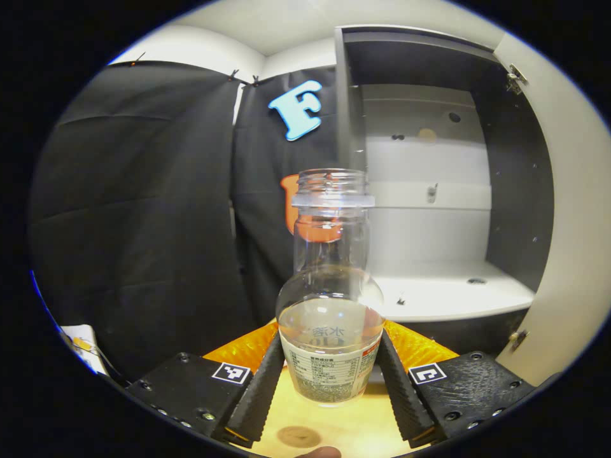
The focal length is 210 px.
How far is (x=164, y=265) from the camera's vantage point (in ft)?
2.17

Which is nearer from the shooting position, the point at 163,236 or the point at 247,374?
the point at 247,374

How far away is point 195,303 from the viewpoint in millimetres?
738

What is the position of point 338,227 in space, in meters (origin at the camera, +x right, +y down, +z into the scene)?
(0.014, -0.001, 0.085)

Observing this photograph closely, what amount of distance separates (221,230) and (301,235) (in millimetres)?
835

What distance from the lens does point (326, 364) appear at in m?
0.08

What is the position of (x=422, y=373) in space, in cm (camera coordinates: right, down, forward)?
(4.8, 7.3, 5.6)

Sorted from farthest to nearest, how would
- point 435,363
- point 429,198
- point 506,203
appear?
point 429,198, point 506,203, point 435,363

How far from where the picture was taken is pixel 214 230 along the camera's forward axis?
0.82 meters

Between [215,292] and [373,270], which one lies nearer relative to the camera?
[373,270]

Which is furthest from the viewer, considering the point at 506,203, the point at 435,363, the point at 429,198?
the point at 429,198

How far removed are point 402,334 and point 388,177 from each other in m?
0.47

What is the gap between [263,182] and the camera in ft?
2.76

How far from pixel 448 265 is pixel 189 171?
98.1cm

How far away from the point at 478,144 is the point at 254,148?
0.88 meters

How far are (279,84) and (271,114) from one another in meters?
0.24

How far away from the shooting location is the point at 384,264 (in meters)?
0.49

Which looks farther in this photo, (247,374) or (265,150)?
(265,150)

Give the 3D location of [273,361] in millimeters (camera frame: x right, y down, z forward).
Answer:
(-21, 84, 91)

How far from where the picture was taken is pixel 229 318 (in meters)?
0.84

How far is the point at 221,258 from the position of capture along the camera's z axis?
84.1 cm

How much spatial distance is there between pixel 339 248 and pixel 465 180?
1.752 ft

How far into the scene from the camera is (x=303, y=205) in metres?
0.09
